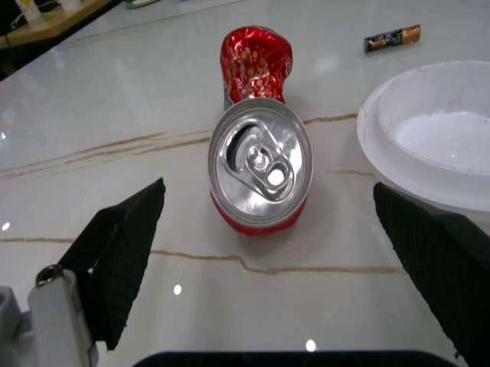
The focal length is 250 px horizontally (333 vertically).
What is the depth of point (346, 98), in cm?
18.8
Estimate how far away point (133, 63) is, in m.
0.367
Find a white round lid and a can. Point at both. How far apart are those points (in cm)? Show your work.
White round lid: at (436, 138), depth: about 14.4 cm
Can: at (259, 160), depth: about 12.2 cm
Offset in the image plane: about 10.7 cm
Depth offset = 14.4 - 12.2 = 2.2 cm
Distance = sqrt(offset in the image plane^2 + depth offset^2) = sqrt(10.7^2 + 2.2^2) = 10.9 cm
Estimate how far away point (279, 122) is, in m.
0.126
